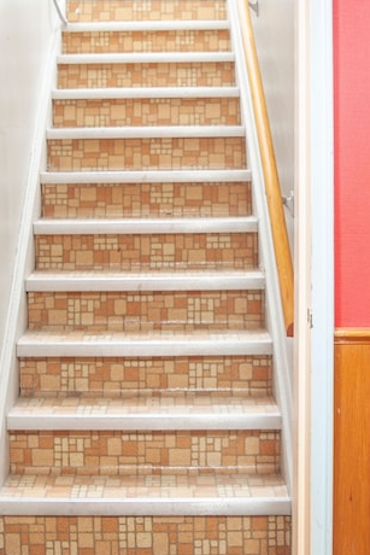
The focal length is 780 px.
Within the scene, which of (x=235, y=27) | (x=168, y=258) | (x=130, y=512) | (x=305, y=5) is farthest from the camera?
(x=235, y=27)

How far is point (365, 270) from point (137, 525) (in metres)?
1.31

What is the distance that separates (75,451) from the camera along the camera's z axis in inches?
109

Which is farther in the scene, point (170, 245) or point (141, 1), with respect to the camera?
point (141, 1)

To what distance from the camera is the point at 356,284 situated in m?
1.71

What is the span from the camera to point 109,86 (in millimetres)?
4039

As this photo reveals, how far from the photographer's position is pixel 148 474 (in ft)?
8.98

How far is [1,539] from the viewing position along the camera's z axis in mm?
2581

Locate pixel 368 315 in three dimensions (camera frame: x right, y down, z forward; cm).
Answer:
(41, 8, 171)

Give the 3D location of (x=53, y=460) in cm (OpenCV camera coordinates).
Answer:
(-46, 64, 277)

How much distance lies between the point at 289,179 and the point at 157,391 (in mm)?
951

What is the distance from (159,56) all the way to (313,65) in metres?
2.44

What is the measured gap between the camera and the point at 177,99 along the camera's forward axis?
3.79 meters

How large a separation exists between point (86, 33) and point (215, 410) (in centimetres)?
244

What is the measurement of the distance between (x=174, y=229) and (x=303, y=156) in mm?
1556

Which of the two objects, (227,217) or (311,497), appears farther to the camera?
(227,217)

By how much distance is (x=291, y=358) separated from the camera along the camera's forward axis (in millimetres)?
2647

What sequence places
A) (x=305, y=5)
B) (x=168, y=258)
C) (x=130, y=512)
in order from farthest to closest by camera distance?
(x=168, y=258) → (x=130, y=512) → (x=305, y=5)

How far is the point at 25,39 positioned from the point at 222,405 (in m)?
1.81

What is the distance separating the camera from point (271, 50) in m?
3.18

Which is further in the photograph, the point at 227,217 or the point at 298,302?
the point at 227,217

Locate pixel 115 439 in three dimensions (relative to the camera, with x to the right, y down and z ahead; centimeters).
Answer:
(-24, 57, 275)

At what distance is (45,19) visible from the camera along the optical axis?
390 centimetres
